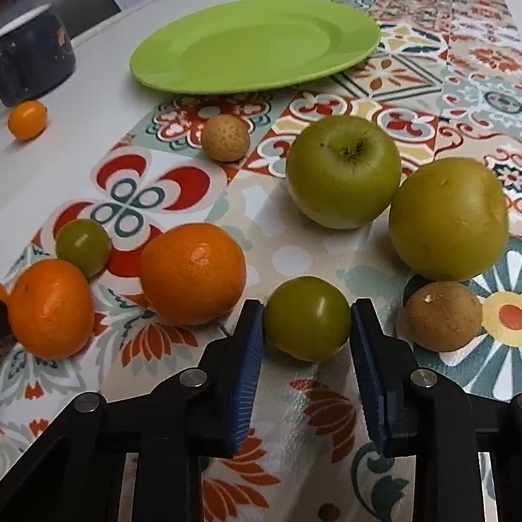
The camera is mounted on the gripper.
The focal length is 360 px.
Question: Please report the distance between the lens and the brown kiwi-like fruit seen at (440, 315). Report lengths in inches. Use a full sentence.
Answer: The brown kiwi-like fruit seen at (440, 315) sits 4.4 inches from the camera.

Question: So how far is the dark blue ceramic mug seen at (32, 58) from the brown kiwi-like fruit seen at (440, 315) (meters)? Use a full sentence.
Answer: The actual distance between the dark blue ceramic mug seen at (32, 58) and the brown kiwi-like fruit seen at (440, 315) is close to 0.396 meters.

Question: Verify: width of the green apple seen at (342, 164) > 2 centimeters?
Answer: yes

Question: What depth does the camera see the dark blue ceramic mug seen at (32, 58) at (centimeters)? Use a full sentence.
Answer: The camera is separated from the dark blue ceramic mug seen at (32, 58) by 25.8 centimeters.

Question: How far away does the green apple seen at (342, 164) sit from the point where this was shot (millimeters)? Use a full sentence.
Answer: The z-distance from the camera to the green apple seen at (342, 164) is 135 millimeters.

